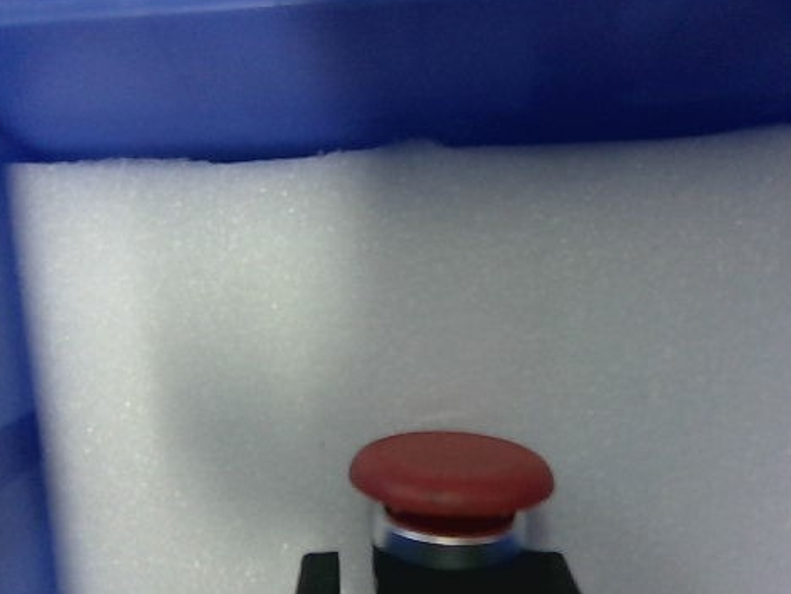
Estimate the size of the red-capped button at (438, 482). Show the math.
True span ≈ 3.9 cm
Opposite edges: (354, 482), (552, 482)
Apparent span = 552 − 354 = 198 px
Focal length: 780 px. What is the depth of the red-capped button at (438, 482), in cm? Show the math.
Distance = focal length × true span / apparent span = 780 × 3.9 / 198 = 15.4 cm
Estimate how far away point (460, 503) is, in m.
0.146
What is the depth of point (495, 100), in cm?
15.4
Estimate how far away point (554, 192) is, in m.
0.169
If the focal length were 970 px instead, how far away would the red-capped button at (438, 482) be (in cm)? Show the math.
Distance = focal length × true span / apparent span = 970 × 3.9 / 198 = 19.1 cm
